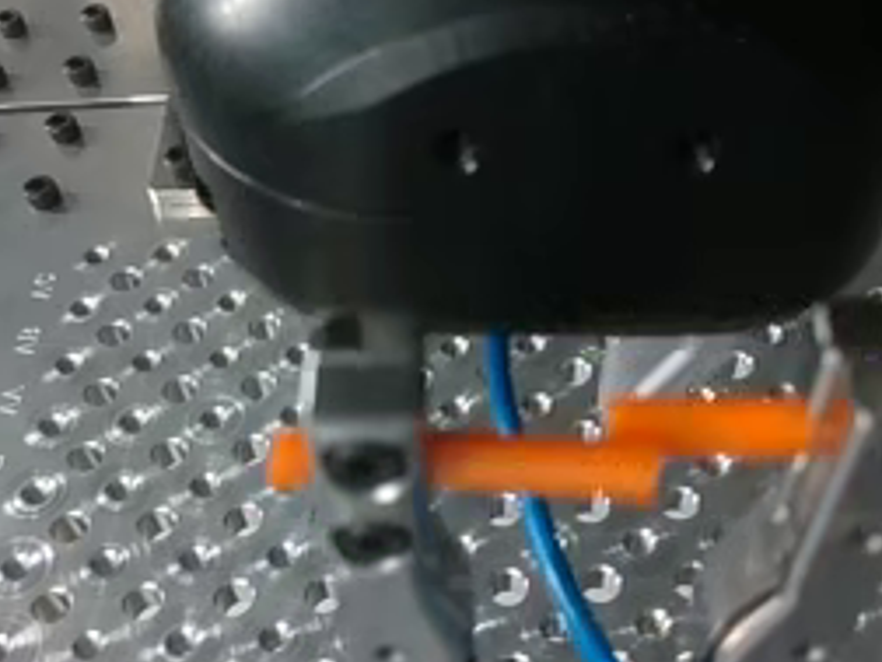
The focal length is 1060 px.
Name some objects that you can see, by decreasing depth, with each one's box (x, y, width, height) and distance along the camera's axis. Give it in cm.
- black screw: [80, 4, 36, 31], 36.8 cm
- black screw: [63, 56, 35, 32], 34.7 cm
- black screw: [46, 112, 38, 32], 33.0 cm
- black screw: [164, 140, 32, 49], 31.4 cm
- black screw: [24, 175, 39, 35], 31.1 cm

